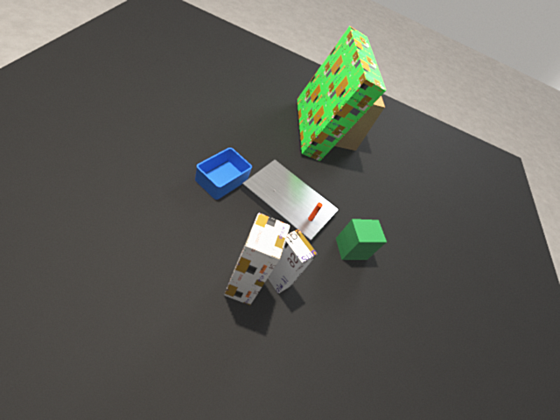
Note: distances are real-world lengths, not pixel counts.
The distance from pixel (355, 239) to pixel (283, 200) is 0.134 m.
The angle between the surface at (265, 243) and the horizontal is 0 degrees.
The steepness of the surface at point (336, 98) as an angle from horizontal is 77 degrees.
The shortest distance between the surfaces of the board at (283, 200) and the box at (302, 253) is 0.064 m.
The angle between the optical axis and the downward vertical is 40 degrees.
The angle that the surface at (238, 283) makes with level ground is 90 degrees.
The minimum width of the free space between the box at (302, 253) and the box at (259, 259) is 0.008 m.
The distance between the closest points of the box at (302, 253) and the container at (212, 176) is 0.141 m.
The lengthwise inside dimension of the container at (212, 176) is 0.074 m.
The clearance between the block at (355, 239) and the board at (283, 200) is 0.028 m.
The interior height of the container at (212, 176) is 0.031 m.
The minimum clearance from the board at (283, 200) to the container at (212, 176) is 0.006 m.
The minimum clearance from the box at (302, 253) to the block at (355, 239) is 0.104 m.
